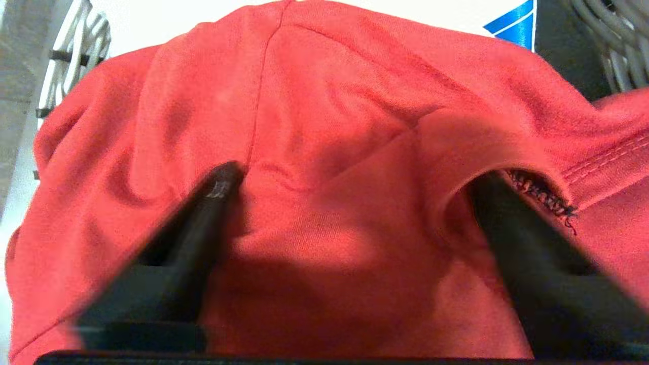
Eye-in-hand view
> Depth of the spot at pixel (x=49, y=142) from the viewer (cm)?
Depth: 14.9 cm.
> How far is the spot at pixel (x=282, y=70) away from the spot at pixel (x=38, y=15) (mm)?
I get 464 mm.
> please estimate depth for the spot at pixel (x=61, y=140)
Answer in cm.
It's roughly 15.0 cm from the lens.
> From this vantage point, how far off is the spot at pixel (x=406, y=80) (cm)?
I'd say 12.8 cm.
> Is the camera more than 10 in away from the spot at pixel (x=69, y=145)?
No.
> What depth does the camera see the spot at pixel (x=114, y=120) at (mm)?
147 mm.
